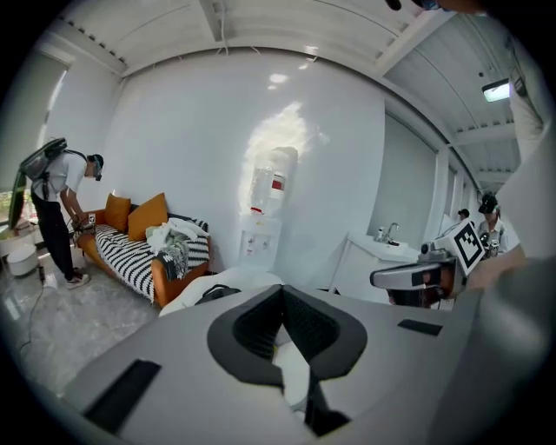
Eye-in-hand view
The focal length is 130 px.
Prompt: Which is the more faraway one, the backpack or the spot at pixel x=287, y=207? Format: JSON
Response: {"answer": "spot at pixel x=287, y=207"}

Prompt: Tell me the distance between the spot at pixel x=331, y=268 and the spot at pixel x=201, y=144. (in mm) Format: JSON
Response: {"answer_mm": 1851}

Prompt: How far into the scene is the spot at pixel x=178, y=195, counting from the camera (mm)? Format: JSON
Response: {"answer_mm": 1115}

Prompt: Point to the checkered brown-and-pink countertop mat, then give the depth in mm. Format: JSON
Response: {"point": null, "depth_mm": null}

